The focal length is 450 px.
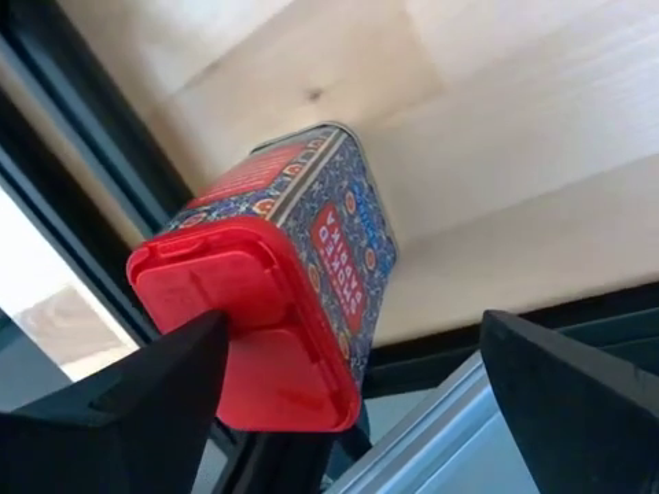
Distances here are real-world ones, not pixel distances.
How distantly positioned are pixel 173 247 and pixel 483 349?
7.5 cm

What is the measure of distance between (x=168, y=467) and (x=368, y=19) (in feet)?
0.440

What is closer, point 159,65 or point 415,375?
point 159,65

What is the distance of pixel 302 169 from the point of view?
0.401 feet

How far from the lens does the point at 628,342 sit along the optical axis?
6.84 inches

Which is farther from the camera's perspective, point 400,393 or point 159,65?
point 400,393

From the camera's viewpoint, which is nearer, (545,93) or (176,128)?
(545,93)

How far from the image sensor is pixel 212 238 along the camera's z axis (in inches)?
3.76

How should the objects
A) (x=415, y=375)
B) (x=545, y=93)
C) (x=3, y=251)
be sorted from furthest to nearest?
(x=3, y=251), (x=415, y=375), (x=545, y=93)

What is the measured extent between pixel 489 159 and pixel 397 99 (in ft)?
0.123

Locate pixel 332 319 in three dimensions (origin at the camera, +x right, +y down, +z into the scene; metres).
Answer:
(0.001, 0.018, 0.109)

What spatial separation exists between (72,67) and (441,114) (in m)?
0.136

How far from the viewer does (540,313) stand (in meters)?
0.181

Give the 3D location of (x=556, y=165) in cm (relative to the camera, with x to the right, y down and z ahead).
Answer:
(7.4, -2.7, 15.1)

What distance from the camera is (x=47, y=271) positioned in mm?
236

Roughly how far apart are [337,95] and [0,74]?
0.134 m

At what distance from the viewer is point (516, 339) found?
0.090 meters

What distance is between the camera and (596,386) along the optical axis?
2.76 inches

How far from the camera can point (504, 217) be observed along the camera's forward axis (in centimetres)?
16.5

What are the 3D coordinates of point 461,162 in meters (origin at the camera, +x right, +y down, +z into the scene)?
(0.046, -0.029, 0.158)

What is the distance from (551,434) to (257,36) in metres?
0.142

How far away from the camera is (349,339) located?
0.116 metres

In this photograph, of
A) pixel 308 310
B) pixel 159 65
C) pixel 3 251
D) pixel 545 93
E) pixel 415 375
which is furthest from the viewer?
pixel 3 251
